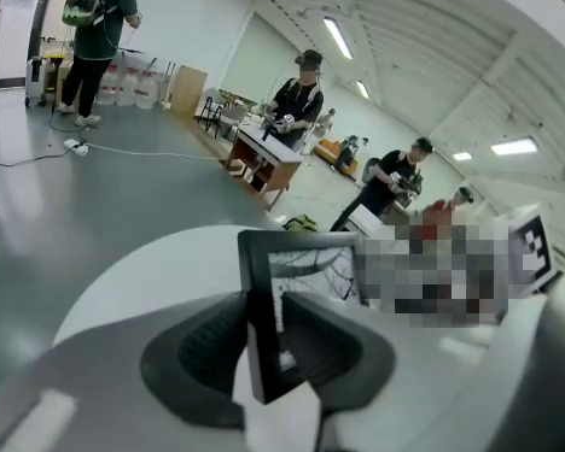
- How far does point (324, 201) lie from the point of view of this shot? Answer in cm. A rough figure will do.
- 321 cm
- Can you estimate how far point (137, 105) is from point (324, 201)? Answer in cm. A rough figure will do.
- 334 cm
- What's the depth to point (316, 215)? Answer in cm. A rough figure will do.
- 274 cm
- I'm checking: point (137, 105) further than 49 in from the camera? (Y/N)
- Y
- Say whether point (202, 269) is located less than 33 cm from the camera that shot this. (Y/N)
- Y
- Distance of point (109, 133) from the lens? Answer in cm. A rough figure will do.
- 111 cm
